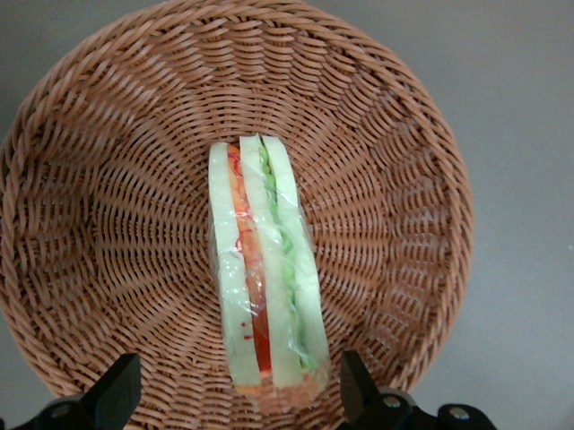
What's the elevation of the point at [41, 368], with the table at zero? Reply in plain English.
Relative to the table, the height of the point at [41, 368] is 50 mm.
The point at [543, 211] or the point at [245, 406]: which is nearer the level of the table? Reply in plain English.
The one that's lower is the point at [543, 211].
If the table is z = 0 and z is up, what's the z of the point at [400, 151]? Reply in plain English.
Measured up from the table, the point at [400, 151] is at 35 mm.
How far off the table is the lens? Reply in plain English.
The camera is 264 mm above the table.
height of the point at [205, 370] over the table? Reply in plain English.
Relative to the table, the height of the point at [205, 370] is 16 mm.
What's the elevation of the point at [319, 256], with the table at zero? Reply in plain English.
Measured up from the table, the point at [319, 256] is at 19 mm.
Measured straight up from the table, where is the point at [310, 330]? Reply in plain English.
Relative to the table, the height of the point at [310, 330] is 112 mm.
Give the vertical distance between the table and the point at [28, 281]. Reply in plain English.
Measured up from the table, the point at [28, 281] is at 43 mm.
